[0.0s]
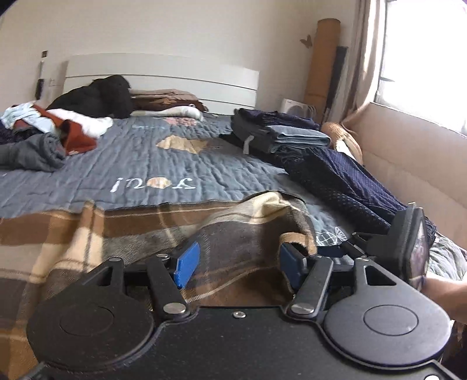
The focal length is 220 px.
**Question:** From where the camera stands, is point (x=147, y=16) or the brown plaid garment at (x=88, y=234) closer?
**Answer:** brown plaid garment at (x=88, y=234)

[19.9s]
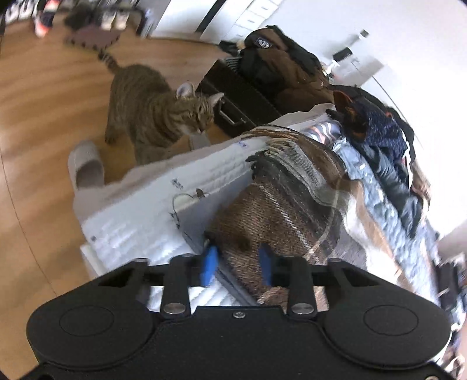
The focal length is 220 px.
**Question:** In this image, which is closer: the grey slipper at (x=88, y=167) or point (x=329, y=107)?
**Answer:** grey slipper at (x=88, y=167)

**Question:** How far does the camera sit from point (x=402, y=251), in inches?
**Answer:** 19.5

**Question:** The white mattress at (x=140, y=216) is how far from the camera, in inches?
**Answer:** 6.9

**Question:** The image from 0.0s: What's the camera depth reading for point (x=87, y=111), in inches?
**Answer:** 40.1

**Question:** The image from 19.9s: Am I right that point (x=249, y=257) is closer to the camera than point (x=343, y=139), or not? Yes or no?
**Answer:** Yes.

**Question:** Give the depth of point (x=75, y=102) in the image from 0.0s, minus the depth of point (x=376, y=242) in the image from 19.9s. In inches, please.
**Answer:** 25.4

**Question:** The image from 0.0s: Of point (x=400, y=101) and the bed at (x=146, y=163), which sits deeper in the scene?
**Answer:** point (x=400, y=101)

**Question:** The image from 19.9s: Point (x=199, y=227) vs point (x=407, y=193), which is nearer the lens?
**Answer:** point (x=199, y=227)

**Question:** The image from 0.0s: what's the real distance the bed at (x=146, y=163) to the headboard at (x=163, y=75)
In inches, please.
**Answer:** 52.1

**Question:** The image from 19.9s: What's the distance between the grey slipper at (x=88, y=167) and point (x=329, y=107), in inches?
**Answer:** 36.1

